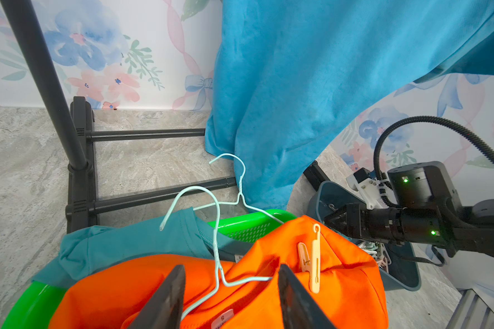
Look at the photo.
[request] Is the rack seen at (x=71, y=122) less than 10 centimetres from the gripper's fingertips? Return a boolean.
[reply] False
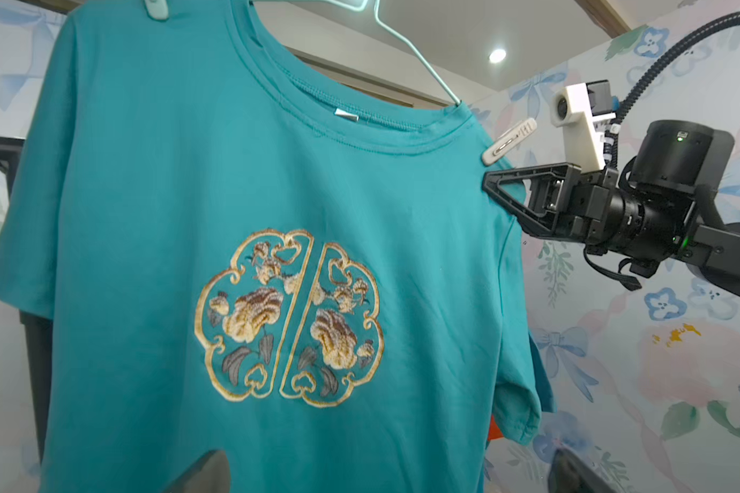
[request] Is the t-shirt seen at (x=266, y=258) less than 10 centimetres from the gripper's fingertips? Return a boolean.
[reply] False
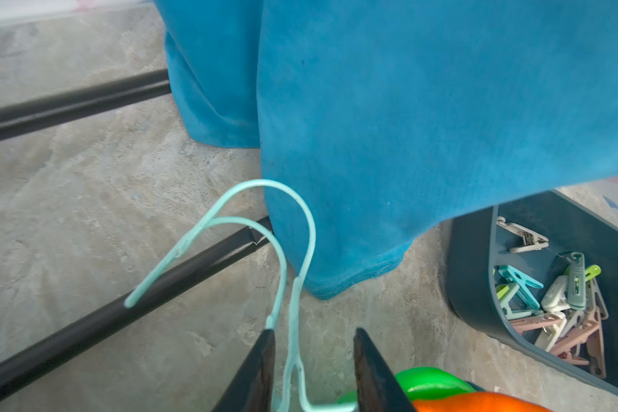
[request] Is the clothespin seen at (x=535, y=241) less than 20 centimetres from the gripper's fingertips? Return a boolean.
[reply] False
